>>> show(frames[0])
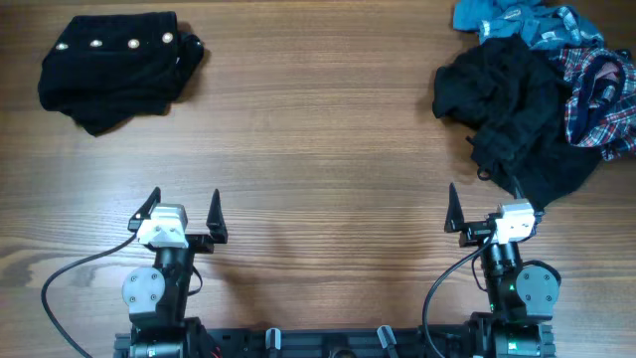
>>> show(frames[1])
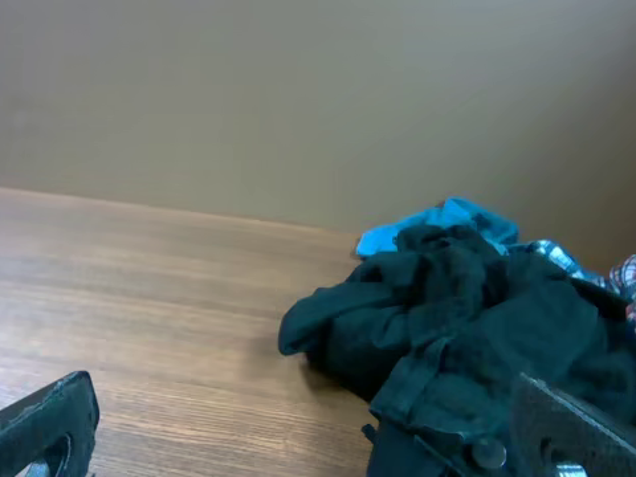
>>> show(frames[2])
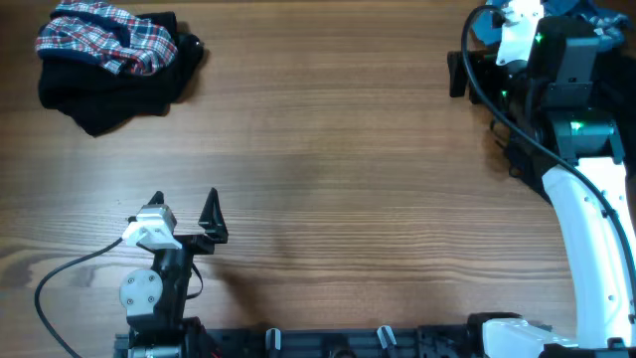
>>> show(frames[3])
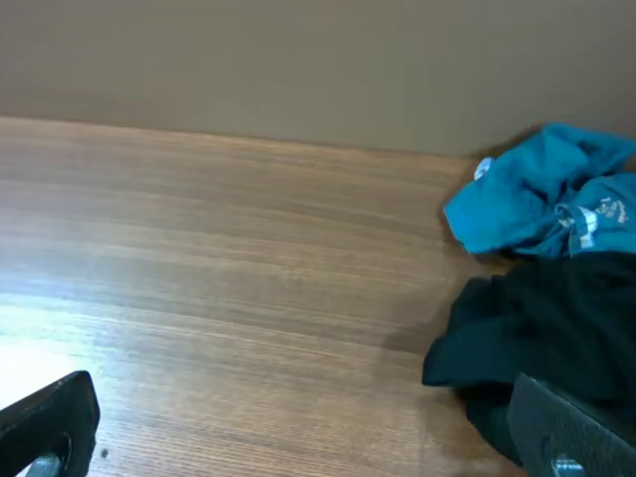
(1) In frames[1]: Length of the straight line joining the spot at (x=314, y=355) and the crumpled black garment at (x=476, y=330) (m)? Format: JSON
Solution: {"answer_m": 0.139}
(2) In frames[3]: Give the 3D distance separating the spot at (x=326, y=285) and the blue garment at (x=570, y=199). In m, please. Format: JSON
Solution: {"answer_m": 0.259}
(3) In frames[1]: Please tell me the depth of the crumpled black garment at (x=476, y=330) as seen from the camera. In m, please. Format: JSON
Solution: {"answer_m": 0.259}
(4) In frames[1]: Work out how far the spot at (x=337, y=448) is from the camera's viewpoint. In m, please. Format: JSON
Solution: {"answer_m": 0.297}
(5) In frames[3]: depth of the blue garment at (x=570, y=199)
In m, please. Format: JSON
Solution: {"answer_m": 0.430}
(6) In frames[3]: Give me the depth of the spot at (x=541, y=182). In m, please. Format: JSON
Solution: {"answer_m": 0.440}
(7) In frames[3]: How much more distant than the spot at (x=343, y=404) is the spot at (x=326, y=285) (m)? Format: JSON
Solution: {"answer_m": 0.056}
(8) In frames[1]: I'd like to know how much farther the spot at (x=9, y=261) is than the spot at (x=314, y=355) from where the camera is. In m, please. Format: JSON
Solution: {"answer_m": 0.111}
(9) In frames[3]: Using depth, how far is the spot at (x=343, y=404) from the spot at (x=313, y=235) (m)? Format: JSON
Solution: {"answer_m": 0.173}
